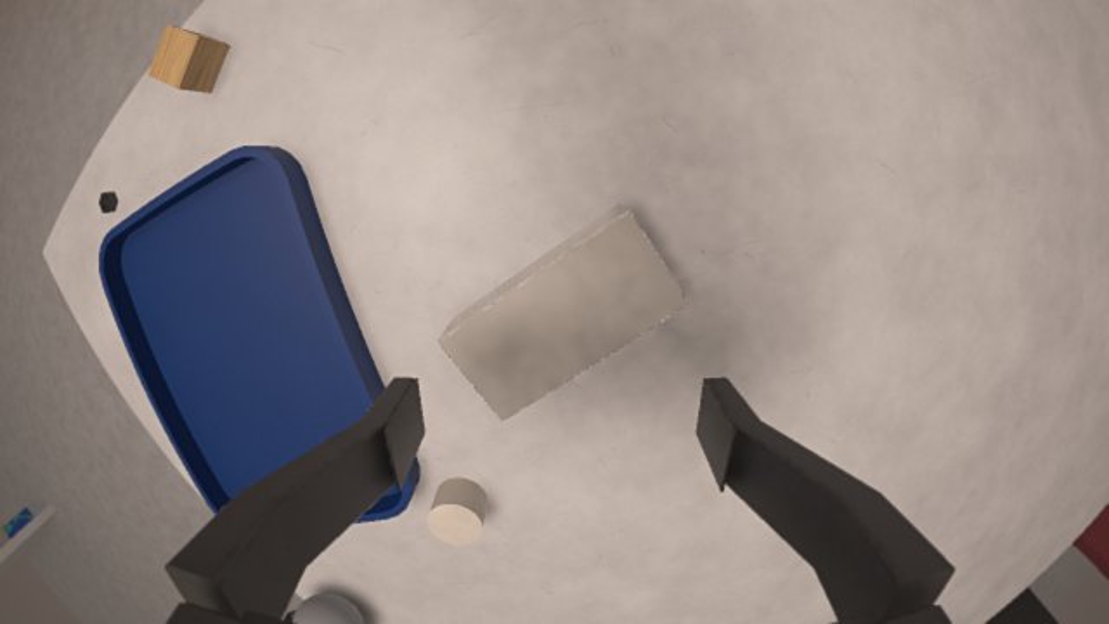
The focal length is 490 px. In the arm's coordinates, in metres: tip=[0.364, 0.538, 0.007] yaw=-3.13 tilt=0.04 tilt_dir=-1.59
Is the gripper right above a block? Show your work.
Block: pixel (562, 314)
Spot straight below the gripper: (560, 329)
Error right in the picture ≈ 0.001 m
Error up in the picture ≈ 0.008 m
Picture right, in the arm's axes = (cos(yaw), sin(yaw)) = (cos(-3.13), sin(-3.13)) = (-1.000, -0.012)
Picture up, in the arm's axes = (-sin(yaw), cos(yaw)) = (0.012, -1.000)
Move = error right × picture right + error up × picture up = 0.001 × (-1.000, -0.012) + 0.008 × (0.012, -1.000) = (-0.001, -0.008) m
Target = tip + move = (0.364, 0.538) + (-0.001, -0.008) = (0.363, 0.530) m
Distance to move = √((-0.001)² + (-0.008)²) = 0.008 m
Lined up (within 0.02 m)? 0.008 < 0.02, so yes
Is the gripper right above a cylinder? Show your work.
Cylinder: pixel (458, 512)
Spot straight below the gripper: (560, 329)
Error right in the picture ≈ -0.065 m
Error up in the picture ≈ -0.130 m
Picture right, in the arm's axes = (cos(yaw), sin(yaw)) = (cos(-3.13), sin(-3.13)) = (-1.000, -0.012)
Picture up, in the arm's axes = (-sin(yaw), cos(yaw)) = (0.012, -1.000)
Move = error right × picture right + error up × picture up = -0.065 × (-1.000, -0.012) + (-0.130) × (0.012, -1.000) = (0.063, 0.131) m
Target = tip + move = (0.364, 0.538) + (0.063, 0.131) = (0.427, 0.669) m
Distance to move = √(0.063² + 0.131²) = 0.145 m
Lined up (within 0.02 m)? 0.145 ≥ 0.02, so no
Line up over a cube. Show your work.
Cube: pixel (188, 59)
Spot straight below the gripper: (560, 329)
Error right in the picture ≈ -0.221 m
Error up in the picture ≈ 0.163 m
Picture right, in the arm's axes = (cos(yaw), sin(yaw)) = (cos(-3.13), sin(-3.13)) = (-1.000, -0.012)
Picture up, in the arm's axes = (-sin(yaw), cos(yaw)) = (0.012, -1.000)
Move = error right × picture right + error up × picture up = -0.221 × (-1.000, -0.012) + 0.163 × (0.012, -1.000) = (0.223, -0.160) m
Target = tip + move = (0.364, 0.538) + (0.223, -0.160) = (0.587, 0.378) m
Distance to move = √(0.223² + (-0.160)²) = 0.274 m
Already lined up (within 0.02 m)? 0.274 ≥ 0.02, so no
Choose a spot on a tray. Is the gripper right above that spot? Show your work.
Tray: pixel (241, 323)
Spot straight below the gripper: (560, 329)
Error right in the picture ≈ -0.216 m
Error up in the picture ≈ -0.011 m
Picture right, in the arm's axes = (cos(yaw), sin(yaw)) = (cos(-3.13), sin(-3.13)) = (-1.000, -0.012)
Picture up, in the arm's axes = (-sin(yaw), cos(yaw)) = (0.012, -1.000)
Move = error right × picture right + error up × picture up = -0.216 × (-1.000, -0.012) + (-0.011) × (0.012, -1.000) = (0.216, 0.014) m
Target = tip + move = (0.364, 0.538) + (0.216, 0.014) = (0.580, 0.552) m
Distance to move = √(0.216² + 0.014²) = 0.216 m
Lined up (within 0.02 m)? 0.216 ≥ 0.02, so no
